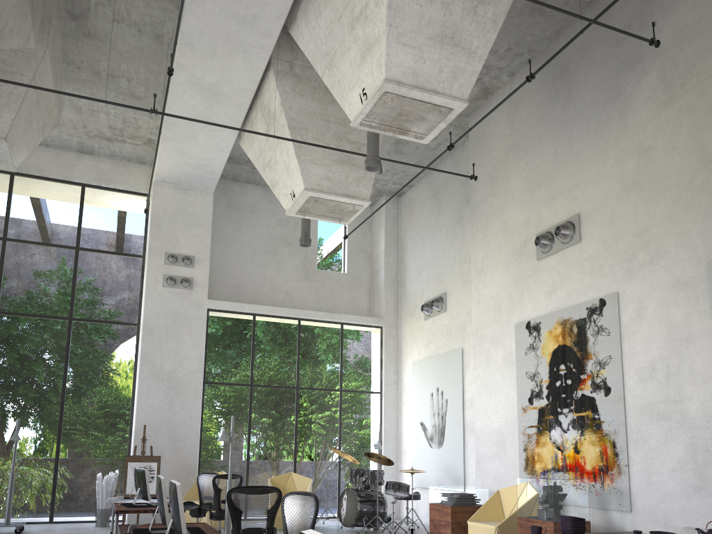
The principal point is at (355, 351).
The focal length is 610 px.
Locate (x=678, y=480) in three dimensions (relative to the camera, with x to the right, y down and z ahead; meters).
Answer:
(3.95, 1.57, 7.48)

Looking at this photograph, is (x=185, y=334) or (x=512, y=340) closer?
(x=512, y=340)

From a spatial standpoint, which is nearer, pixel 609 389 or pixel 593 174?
pixel 609 389

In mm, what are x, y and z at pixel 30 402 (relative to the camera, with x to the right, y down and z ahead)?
(-12616, 1952, 23703)

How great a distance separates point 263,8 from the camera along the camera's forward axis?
28.7 feet

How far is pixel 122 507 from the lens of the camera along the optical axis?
9.03 meters

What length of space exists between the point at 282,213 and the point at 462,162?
5043 mm

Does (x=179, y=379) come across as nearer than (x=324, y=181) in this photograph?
No

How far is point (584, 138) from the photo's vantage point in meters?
9.50

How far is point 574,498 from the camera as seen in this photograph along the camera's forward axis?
136ft

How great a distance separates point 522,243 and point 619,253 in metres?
2.31

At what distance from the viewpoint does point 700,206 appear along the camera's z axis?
7.50 metres

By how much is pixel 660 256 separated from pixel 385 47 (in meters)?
4.40

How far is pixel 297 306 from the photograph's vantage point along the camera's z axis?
16053 millimetres

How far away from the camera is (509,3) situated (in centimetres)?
733

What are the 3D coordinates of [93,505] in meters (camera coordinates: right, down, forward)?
(-12.06, 7.04, 28.06)

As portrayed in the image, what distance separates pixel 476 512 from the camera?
31.4ft

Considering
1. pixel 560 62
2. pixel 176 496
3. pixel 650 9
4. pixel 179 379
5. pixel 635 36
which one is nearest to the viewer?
pixel 176 496

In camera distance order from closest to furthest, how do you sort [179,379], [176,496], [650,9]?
[176,496], [650,9], [179,379]

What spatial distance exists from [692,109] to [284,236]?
10507 millimetres

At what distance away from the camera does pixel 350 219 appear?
11.2m

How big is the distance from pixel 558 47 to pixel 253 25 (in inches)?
200

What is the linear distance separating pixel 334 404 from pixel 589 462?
82.2 ft
